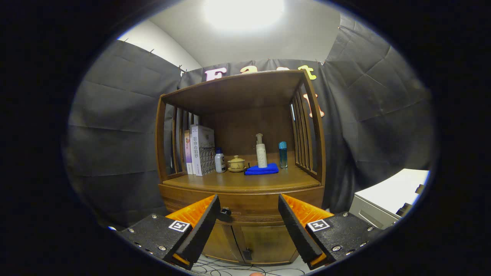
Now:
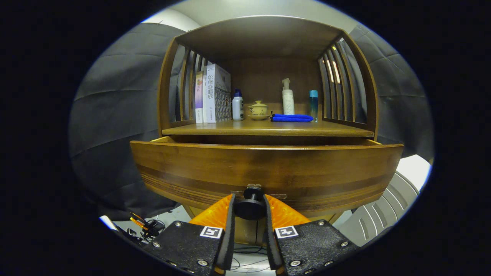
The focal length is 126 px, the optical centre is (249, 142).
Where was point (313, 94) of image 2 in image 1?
[282, 146]
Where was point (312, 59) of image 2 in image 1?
[284, 105]
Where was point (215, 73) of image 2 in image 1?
[198, 135]
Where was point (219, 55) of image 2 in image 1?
[202, 109]
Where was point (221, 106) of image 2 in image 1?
[206, 161]
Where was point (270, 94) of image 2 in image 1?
[247, 145]
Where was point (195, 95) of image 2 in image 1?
[185, 151]
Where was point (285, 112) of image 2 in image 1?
[259, 164]
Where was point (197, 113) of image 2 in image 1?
[188, 166]
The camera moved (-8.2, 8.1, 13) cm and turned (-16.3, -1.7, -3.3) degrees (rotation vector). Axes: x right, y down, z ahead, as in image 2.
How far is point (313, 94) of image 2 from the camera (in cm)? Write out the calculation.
Match in image 1: (282, 146)
Lens distortion: too large to triangulate
Depth by eye ≈ 41.0 cm
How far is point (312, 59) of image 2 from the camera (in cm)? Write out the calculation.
Match in image 1: (284, 105)
Lens distortion: too large to triangulate
Depth by eye ≈ 43.0 cm
